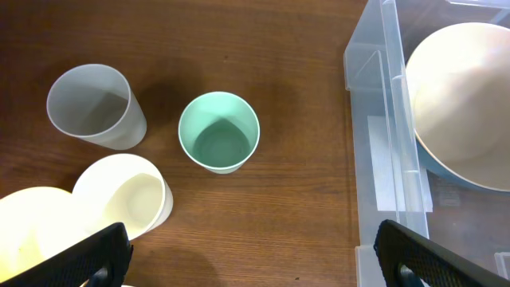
Suppose you trimmed away the right half of the picture. Would most of the container seen at (459,215) remain?
no

When packing items in order from the camera's right side to its left side, would the gripper be packed after the mint cup?
no

